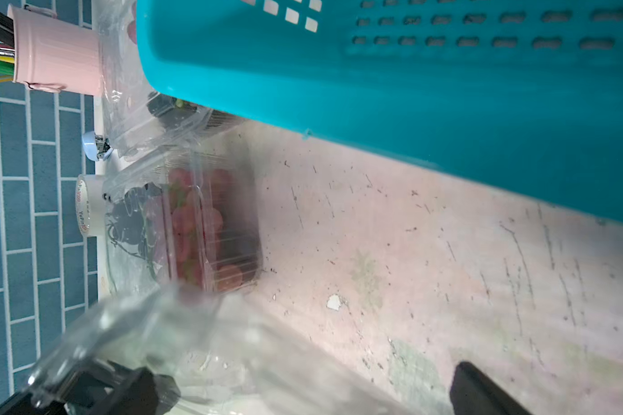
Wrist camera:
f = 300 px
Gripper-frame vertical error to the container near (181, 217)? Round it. 2 cm down.
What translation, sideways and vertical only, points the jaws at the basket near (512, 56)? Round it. 9 cm to the right, 8 cm up.
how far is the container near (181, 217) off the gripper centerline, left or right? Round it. 8 cm to the left.
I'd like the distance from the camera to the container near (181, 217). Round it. 22 cm.
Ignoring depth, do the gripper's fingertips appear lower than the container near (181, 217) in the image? Yes.
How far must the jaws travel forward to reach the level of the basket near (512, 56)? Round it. 8 cm.
